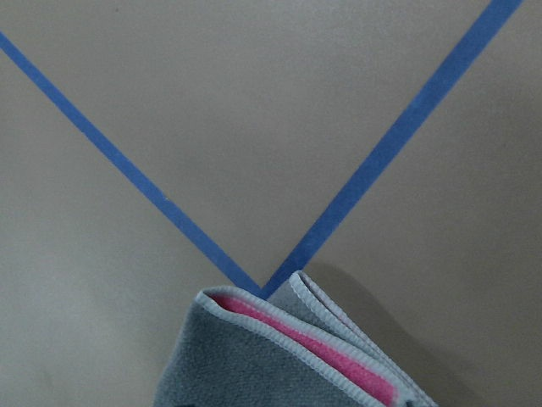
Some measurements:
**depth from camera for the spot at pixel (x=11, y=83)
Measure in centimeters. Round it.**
29 cm

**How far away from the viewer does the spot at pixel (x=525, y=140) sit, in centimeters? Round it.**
16 cm

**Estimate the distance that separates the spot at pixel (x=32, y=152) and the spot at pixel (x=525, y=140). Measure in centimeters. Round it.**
30 cm

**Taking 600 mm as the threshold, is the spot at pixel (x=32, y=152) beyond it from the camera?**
Nope

